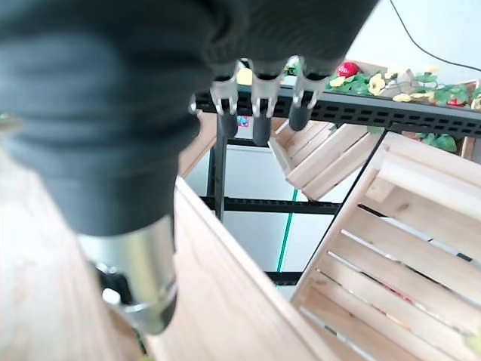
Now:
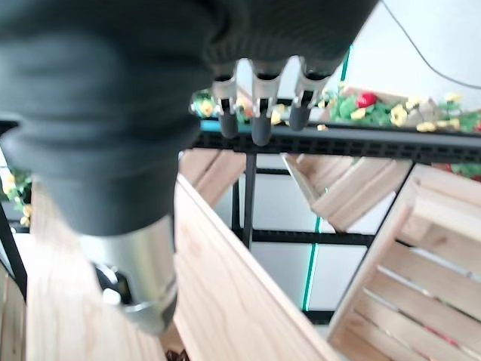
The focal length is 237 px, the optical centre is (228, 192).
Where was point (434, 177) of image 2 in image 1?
[403, 144]
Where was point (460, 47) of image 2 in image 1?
[442, 21]
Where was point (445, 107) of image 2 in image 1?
[422, 79]
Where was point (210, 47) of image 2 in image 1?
on the gripper
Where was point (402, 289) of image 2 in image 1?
[365, 252]
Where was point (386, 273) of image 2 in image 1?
[351, 237]
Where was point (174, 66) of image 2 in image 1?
on the gripper
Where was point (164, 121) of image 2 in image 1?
on the gripper
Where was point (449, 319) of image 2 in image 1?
[405, 278]
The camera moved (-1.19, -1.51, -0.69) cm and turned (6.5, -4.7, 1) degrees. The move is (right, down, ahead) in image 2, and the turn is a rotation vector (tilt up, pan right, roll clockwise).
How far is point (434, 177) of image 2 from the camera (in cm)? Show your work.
Same point in image 1: (403, 144)
Lens distortion: small
With the camera's turn undone = (403, 144) rotated by (-6.5, 4.7, -1) degrees = (431, 166)
Parallax in y = 166 - 177 = -11 px
Pixels from centre = 166 - 192 = -26 px
Depth = (focal length · move down - pixels from centre · move ahead) / parallax = (237 · (-1.51) - (-26) · (-0.69)) / (-11) = (-357.87 - 17.94) / (-11) = -375.81 / (-11) = 34.2 cm
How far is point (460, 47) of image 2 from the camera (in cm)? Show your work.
Same point in image 1: (442, 21)
Lens distortion: small
With the camera's turn undone = (442, 21) rotated by (-6.5, 4.7, -1) degrees = (459, 44)
Parallax in y = 44 - 47 = -3 px, too small to triangulate
Depth ≈ 107.6 cm
